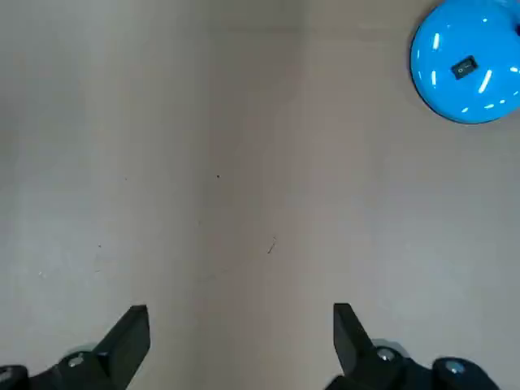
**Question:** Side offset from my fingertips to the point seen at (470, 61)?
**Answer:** 21.4 centimeters to the right

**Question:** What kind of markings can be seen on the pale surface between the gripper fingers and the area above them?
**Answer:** The surface bears a few tiny dark specks and a short, thin dark mark.

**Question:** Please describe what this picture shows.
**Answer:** The picture shows a pale, smooth surface with two black gripper fingers at the lower edge and a glossy, rounded blue object partly visible in the upper right corner.

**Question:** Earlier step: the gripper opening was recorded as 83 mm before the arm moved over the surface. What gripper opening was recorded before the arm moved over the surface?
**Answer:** 83 mm

